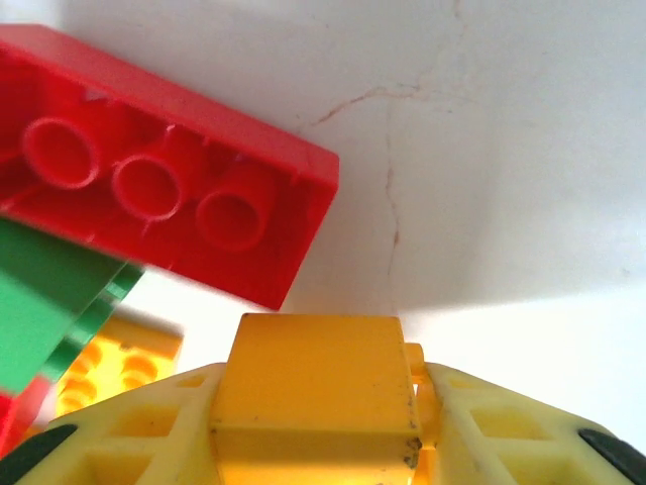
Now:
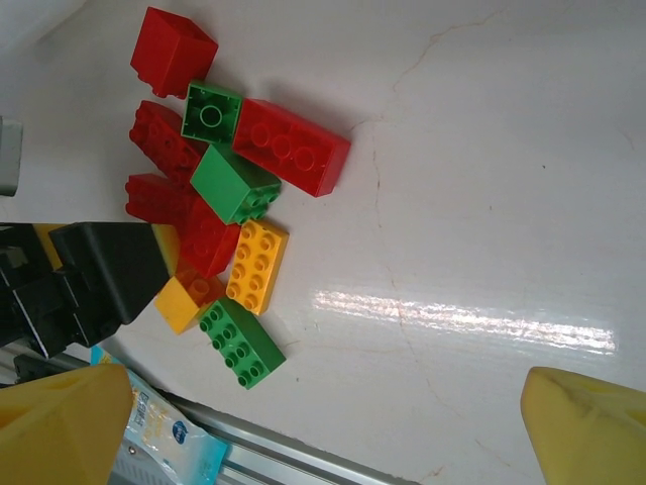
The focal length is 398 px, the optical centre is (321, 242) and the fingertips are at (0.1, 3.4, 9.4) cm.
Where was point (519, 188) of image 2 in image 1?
out of view
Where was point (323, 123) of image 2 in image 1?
[247, 100]
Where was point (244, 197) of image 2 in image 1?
[62, 335]
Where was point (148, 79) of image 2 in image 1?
out of view
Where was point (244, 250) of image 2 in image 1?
[83, 391]
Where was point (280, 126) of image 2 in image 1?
[125, 125]
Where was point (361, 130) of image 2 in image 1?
[358, 121]
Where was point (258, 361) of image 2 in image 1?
out of view
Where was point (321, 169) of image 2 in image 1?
[291, 245]
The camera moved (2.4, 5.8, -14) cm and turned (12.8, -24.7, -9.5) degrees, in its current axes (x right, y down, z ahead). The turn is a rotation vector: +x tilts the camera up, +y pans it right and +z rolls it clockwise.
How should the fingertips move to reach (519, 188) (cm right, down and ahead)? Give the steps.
Same point in image 1: out of view, so can't triangulate
Estimated depth ≈ 18.5 cm
Right of the camera = (x − centre x) × depth ÷ focal length = (519 − 321) × 18.5 ÷ 398 = 9.2 cm
Down from the camera = (y − centre y) × depth ÷ focal length = (188 − 242) × 18.5 ÷ 398 = -2.5 cm
Offset = (right, down, depth) − fingertips = (9.2, -2.5, 18.5) − (0.1, 3.4, 9.4) = (9.1, -5.9, 9.1) cm
Between the fingers? no
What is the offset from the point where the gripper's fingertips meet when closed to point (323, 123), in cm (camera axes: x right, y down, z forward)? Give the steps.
Same point in image 1: (247, 100)
Lens distortion: small
Without the rotation = (247, 100) rotated by (-12.8, 24.7, 9.5) degrees = (438, 197)
Disparity in x = 438 − 323 = 115 px
Pixels from centre = 438 − 321 = 117 px
Depth = (focal length × move right − pixels from centre × move ahead) ÷ disparity = (398 × 2.4 − 117 × (-14)) ÷ 115 = (955.2 − (-1638)) ÷ 115 = 2593.2 ÷ 115 = 22.5 cm
Right of the camera = (x − centre x) × depth ÷ focal length = (323 − 321) × 22.5 ÷ 398 = 0.1 cm
Down from the camera = (y − centre y) × depth ÷ focal length = (123 − 242) × 22.5 ÷ 398 = -6.7 cm
Offset = (right, down, depth) − fingertips = (0.1, -6.7, 22.5) − (0.1, 3.4, 9.4) = (0.0, -10.1, 13.1) cm
Between the fingers? no
